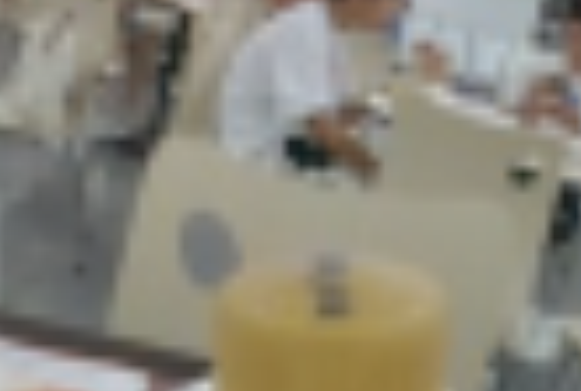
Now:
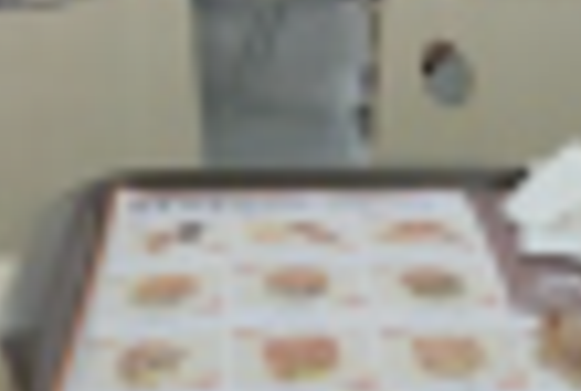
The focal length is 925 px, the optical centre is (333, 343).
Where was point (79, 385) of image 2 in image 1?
out of view
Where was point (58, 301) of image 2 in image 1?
out of view
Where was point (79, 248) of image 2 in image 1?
out of view
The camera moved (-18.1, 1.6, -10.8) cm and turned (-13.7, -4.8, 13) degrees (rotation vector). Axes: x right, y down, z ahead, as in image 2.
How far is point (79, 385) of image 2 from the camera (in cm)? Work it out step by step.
In image 1: out of view, so can't triangulate
Estimated depth: about 51.2 cm
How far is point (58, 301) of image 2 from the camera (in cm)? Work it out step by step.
In image 1: out of view, so can't triangulate
Estimated depth: about 55.0 cm
